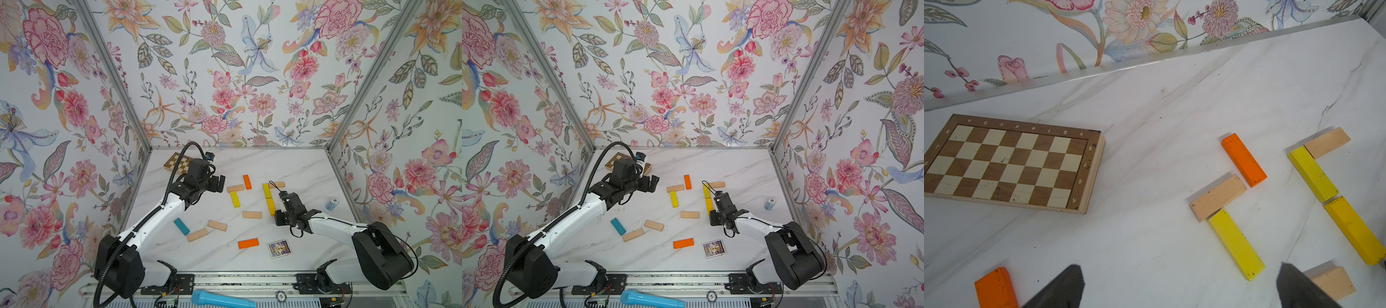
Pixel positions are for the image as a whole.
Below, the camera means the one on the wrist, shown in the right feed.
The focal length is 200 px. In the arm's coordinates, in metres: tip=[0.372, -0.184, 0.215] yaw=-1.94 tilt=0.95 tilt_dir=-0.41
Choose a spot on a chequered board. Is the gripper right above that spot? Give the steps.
Chequered board: pixel (1008, 163)
Going straight down, the gripper lands at: (1173, 275)
Error right in the picture: about -0.242 m
Error up in the picture: about 0.135 m
Picture right, in the arm's axes = (cos(yaw), sin(yaw)) = (cos(-1.94), sin(-1.94)) = (-0.361, -0.933)
Picture up, in the arm's axes = (-sin(yaw), cos(yaw)) = (0.933, -0.361)
Move = error right * picture right + error up * picture up = -0.242 * (-0.361, -0.933) + 0.135 * (0.933, -0.361) = (0.213, 0.177) m
Goal = tip + move = (0.372, -0.184) + (0.213, 0.177) = (0.585, -0.007) m
Distance to move = sqrt(0.213^2 + 0.177^2) = 0.277 m
Lined up (within 0.02 m)? 0.277 >= 0.02, so no
